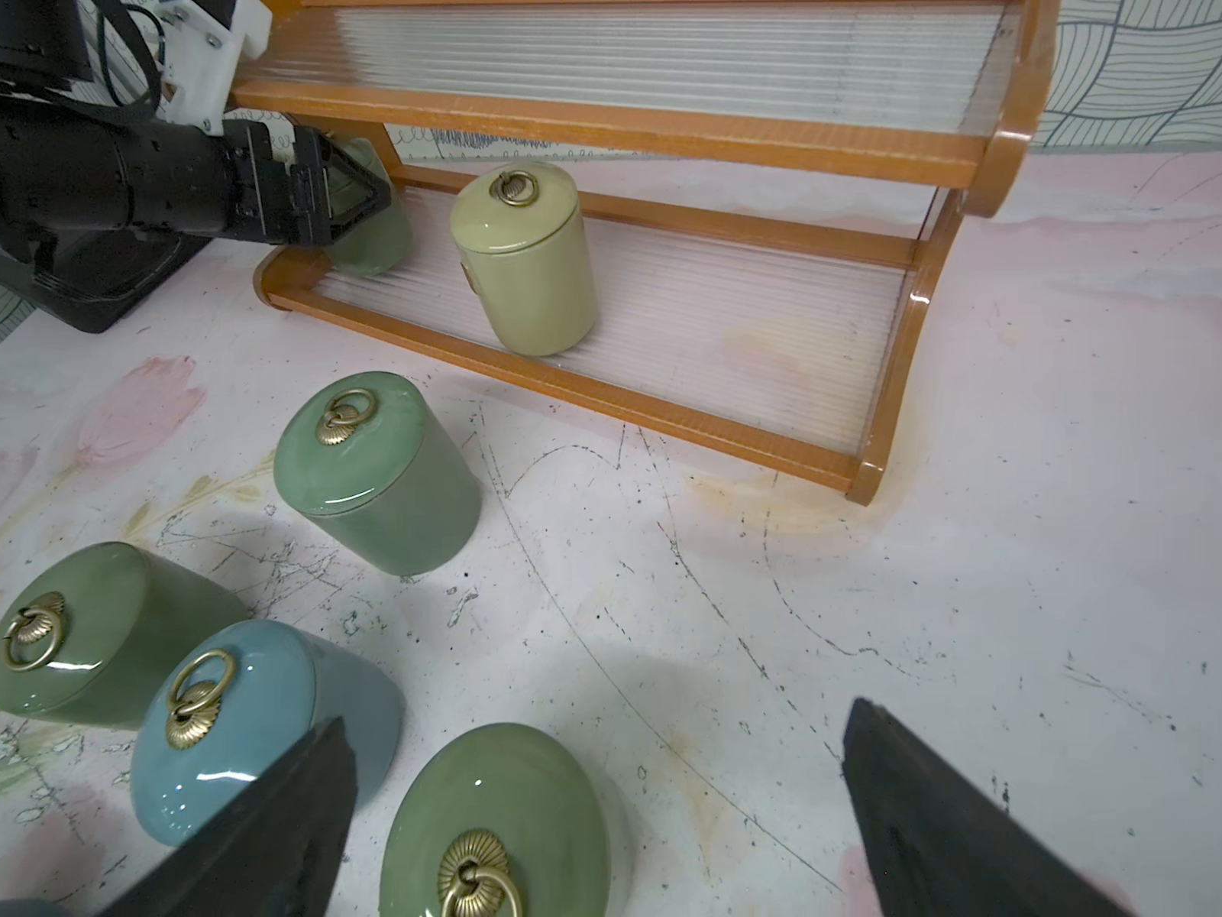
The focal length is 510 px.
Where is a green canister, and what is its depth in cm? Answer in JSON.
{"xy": [373, 225], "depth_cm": 40.8}
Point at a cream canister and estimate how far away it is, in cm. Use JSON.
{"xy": [525, 253], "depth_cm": 28.9}
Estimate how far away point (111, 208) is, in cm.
27.2
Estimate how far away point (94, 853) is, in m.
0.258
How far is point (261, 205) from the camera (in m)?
0.317
